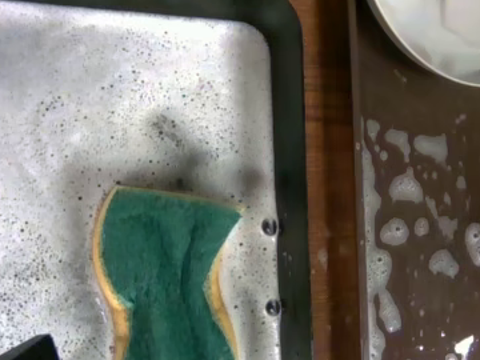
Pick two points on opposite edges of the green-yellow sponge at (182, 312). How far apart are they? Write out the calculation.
True span ≈ 5.9 cm
Opposite edges: (108, 310), (228, 314)
Apparent span = √((228 - 108)² + (314 - 310)²) = 120 px
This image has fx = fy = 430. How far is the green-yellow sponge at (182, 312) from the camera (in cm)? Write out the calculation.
Depth = focal length × true span / apparent span = 430 × 5.9 / 120 = 21.1 cm
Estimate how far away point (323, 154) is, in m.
0.267
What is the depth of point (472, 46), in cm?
30.7
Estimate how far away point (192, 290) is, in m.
0.217
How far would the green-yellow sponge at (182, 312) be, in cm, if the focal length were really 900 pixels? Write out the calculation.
Depth = focal length × true span / apparent span = 900 × 5.9 / 120 = 44.2 cm
